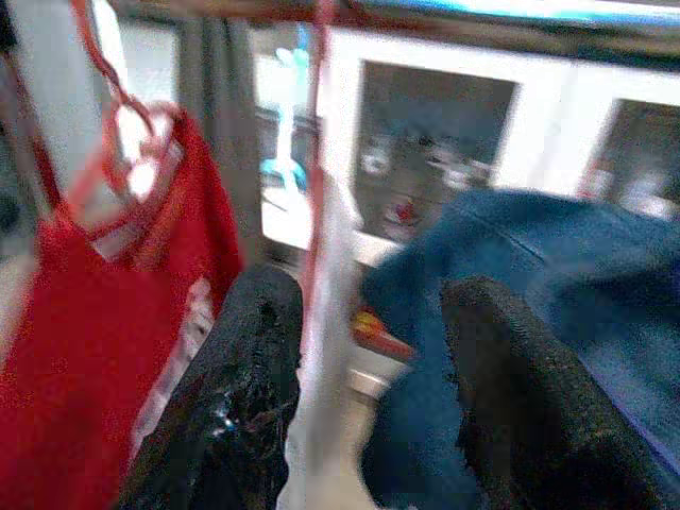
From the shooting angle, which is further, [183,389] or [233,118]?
[233,118]

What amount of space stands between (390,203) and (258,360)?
2.699ft

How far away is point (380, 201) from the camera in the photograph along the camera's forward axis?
2.879 feet

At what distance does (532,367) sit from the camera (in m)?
0.066

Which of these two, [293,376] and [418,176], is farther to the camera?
[418,176]

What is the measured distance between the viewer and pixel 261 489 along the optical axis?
64mm

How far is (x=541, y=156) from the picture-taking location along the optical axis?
68.5cm

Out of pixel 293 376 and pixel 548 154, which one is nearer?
pixel 293 376

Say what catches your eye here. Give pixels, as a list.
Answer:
- blue garment (531,267)

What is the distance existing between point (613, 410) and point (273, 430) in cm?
4.9

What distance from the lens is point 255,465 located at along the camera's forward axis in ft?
0.202

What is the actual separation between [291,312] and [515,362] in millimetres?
41

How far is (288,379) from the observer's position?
0.075 m

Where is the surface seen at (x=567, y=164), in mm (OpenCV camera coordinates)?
(351, -132, 662)

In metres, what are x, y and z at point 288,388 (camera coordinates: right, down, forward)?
(-0.009, 0.024, 0.073)

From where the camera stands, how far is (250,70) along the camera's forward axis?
102.3 centimetres

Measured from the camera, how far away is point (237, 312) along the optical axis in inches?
3.00

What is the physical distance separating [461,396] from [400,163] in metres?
0.783
